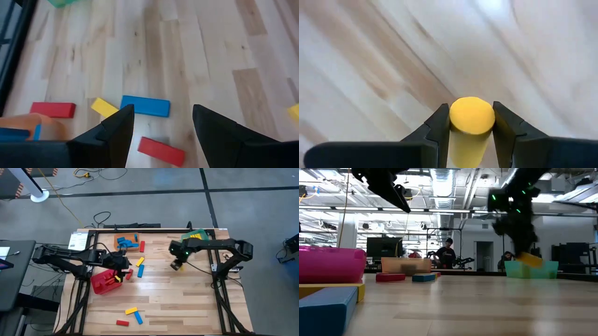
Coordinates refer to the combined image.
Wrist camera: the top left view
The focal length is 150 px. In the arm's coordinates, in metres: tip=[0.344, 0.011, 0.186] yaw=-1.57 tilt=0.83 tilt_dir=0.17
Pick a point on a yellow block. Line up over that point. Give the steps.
Yellow block: at (104, 107)
Going straight down, the gripper lands at: (176, 140)
Gap right in the picture ≈ -0.128 m
Gap up in the picture ≈ 0.061 m
Picture right, in the arm's axes = (cos(yaw), sin(yaw)) = (cos(-1.57), sin(-1.57)) = (0.001, -1.000)
Picture up, in the arm's axes = (-sin(yaw), cos(yaw)) = (1.000, 0.001)
Move = gap right * picture right + gap up * picture up = -0.128 * (0.001, -1.000) + 0.061 * (1.000, 0.001) = (0.061, 0.128) m
Goal = tip + move = (0.344, 0.011) + (0.061, 0.128) = (0.405, 0.139) m
Distance to move = sqrt(0.061^2 + 0.128^2) = 0.142 m
Lined up before moving (within 0.02 m)? 0.142 >= 0.02, so no
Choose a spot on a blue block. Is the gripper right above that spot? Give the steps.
Blue block: at (145, 106)
Going straight down, the gripper lands at: (176, 140)
Gap right in the picture ≈ -0.051 m
Gap up in the picture ≈ 0.059 m
Picture right, in the arm's axes = (cos(yaw), sin(yaw)) = (cos(-1.57), sin(-1.57)) = (0.001, -1.000)
Picture up, in the arm's axes = (-sin(yaw), cos(yaw)) = (1.000, 0.001)
Move = gap right * picture right + gap up * picture up = -0.051 * (0.001, -1.000) + 0.059 * (1.000, 0.001) = (0.059, 0.051) m
Goal = tip + move = (0.344, 0.011) + (0.059, 0.051) = (0.403, 0.062) m
Distance to move = sqrt(0.059^2 + 0.051^2) = 0.078 m
Lined up (within 0.02 m)? 0.078 >= 0.02, so no
